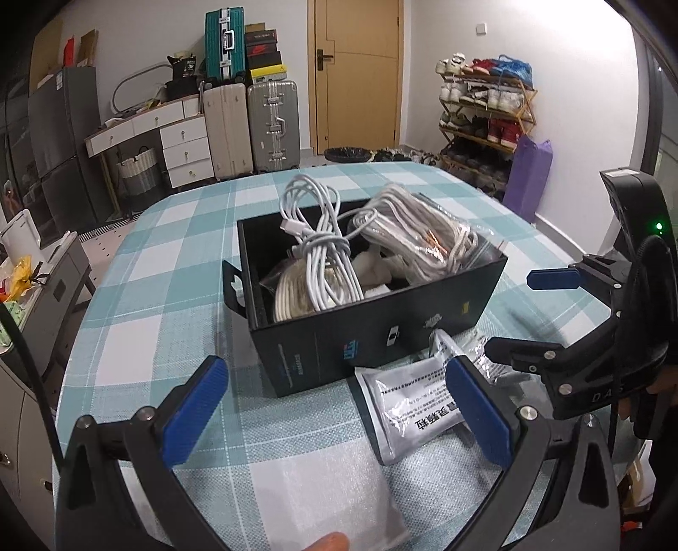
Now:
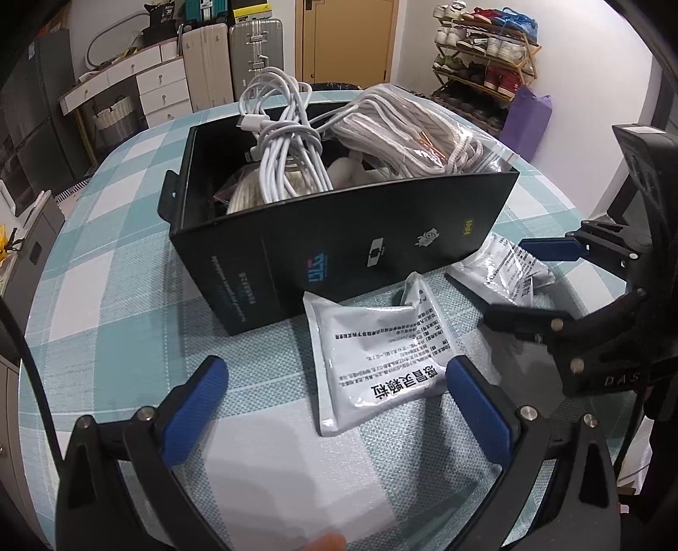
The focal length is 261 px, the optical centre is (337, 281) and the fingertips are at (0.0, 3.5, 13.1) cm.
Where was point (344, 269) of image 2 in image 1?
[369, 348]
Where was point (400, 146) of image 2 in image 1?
[411, 245]
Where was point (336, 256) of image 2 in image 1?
[364, 341]
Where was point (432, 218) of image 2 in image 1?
[436, 306]
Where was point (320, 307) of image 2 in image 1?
[368, 375]
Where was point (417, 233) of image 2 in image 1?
[424, 318]
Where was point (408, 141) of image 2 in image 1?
[418, 240]
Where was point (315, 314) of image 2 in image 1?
[364, 380]
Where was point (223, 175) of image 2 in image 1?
[265, 264]
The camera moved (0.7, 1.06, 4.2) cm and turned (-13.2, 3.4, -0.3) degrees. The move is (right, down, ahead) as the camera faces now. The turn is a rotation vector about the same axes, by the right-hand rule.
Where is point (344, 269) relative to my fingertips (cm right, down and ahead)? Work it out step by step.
Same point in image 1: (369, 348)
Lens distortion: too large to triangulate
Depth by eye ≈ 12.3 cm
Right of the camera = (x - centre x) × depth / focal length = (344 - 337) × 12.3 / 261 = 0.3 cm
Down from the camera = (y - centre y) × depth / focal length = (269 - 281) × 12.3 / 261 = -0.6 cm
From the fingertips = (right, down, depth) - fingertips = (0.3, -0.6, 12.3) - (0.0, 3.5, 13.1) = (0.3, -4.1, -0.8) cm
Is that point where the fingertips would close? no
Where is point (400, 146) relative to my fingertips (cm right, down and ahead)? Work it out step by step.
Same point in image 1: (411, 245)
Lens distortion: too large to triangulate
Depth by eye ≈ 13.4 cm
Right of the camera ≈ 3.6 cm
Down from the camera ≈ -7.9 cm
From the fingertips = (right, down, depth) - fingertips = (3.6, -7.9, 13.4) - (0.0, 3.5, 13.1) = (3.6, -11.4, 0.3) cm
Is that point where the fingertips would close? no
